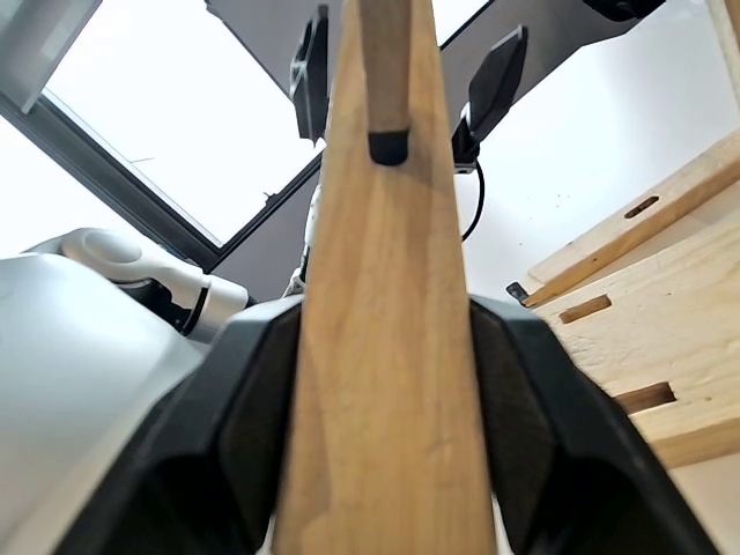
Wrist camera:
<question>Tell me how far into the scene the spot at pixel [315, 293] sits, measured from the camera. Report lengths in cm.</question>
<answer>In this image, the depth of the spot at pixel [315, 293] is roughly 8.8 centimetres.</answer>
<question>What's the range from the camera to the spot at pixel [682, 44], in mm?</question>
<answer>Seen from the camera, the spot at pixel [682, 44] lies at a depth of 501 millimetres.</answer>
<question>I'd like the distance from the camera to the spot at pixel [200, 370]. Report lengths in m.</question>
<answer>From the viewpoint of this photo, the spot at pixel [200, 370] is 0.062 metres away.</answer>
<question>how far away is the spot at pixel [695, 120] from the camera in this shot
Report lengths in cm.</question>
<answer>The z-distance from the camera to the spot at pixel [695, 120] is 36.5 centimetres.</answer>
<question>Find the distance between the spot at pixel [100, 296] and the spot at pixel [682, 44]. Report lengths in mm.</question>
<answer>distance from the spot at pixel [100, 296] to the spot at pixel [682, 44] is roughly 780 millimetres</answer>
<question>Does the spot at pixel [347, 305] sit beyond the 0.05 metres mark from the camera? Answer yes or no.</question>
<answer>Yes.</answer>
